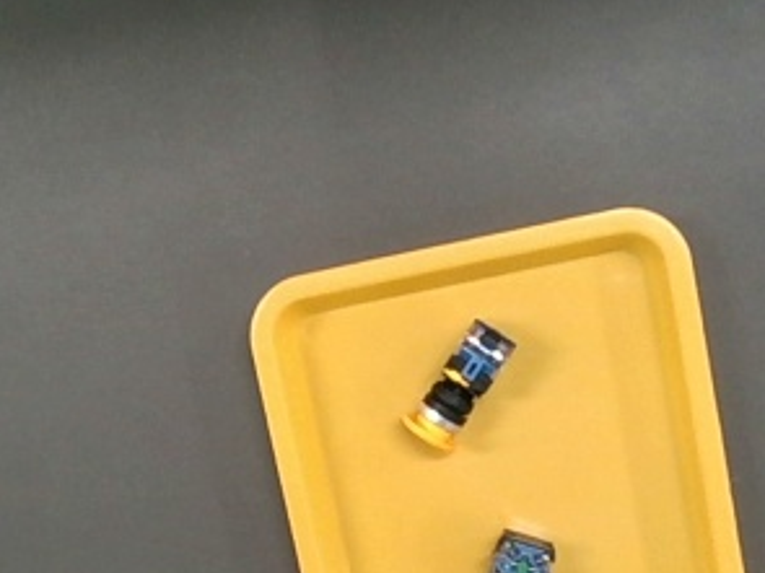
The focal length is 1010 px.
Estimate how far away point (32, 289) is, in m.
0.659
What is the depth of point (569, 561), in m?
0.636
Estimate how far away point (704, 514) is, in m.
0.610
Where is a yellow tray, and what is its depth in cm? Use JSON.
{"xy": [592, 444], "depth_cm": 62.4}
